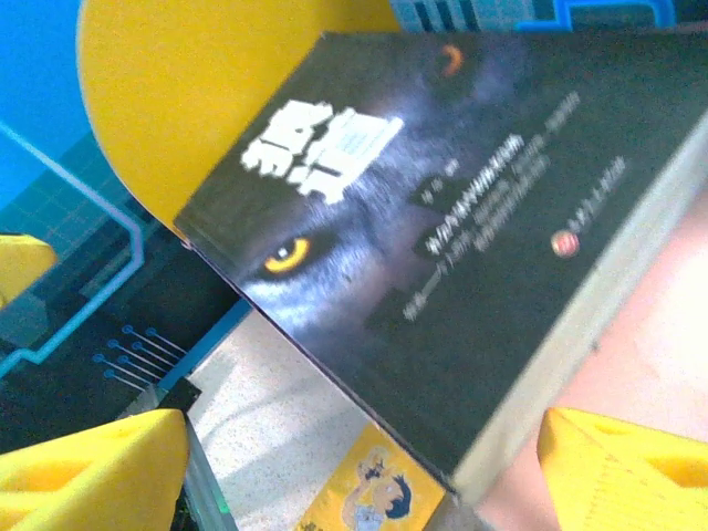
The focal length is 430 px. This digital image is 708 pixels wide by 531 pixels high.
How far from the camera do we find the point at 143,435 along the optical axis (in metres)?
0.08

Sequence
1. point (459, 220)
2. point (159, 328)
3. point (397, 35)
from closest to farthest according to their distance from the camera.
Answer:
point (459, 220)
point (397, 35)
point (159, 328)

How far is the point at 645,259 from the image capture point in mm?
122

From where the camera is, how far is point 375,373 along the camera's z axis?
4.65 inches

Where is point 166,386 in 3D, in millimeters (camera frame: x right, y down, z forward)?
(-378, 233, 861)

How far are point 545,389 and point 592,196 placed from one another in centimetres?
5.2

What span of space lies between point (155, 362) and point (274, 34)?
2.587 feet

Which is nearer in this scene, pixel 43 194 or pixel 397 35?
pixel 397 35

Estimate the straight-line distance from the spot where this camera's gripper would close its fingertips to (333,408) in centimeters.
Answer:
57.2

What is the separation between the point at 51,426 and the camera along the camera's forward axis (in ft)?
2.63

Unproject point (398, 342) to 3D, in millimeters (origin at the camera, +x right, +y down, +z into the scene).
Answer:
(12, 20, 120)

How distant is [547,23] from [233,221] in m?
0.47

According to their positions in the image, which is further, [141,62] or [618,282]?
[141,62]

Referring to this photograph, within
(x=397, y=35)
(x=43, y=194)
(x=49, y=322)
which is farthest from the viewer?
(x=49, y=322)

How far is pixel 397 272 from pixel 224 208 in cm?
11.6

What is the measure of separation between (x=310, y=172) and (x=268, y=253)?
0.04 metres

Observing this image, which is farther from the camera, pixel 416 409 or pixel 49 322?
pixel 49 322

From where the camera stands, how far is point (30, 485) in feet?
0.23

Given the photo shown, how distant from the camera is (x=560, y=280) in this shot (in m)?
0.10

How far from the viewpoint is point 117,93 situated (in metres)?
0.21

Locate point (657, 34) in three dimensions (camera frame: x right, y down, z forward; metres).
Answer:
(0.093, -0.073, 0.132)

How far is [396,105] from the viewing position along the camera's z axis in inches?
7.16

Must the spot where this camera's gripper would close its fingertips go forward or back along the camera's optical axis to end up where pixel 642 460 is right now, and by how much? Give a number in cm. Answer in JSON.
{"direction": "back", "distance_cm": 2.7}

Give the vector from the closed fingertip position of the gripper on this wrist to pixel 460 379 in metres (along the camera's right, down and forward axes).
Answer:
(0.024, -0.008, 0.012)

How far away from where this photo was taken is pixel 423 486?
1.621 feet

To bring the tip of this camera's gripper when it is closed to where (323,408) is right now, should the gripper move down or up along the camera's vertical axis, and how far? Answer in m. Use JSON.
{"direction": "down", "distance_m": 0.173}

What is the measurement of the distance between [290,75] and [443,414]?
21.5 cm
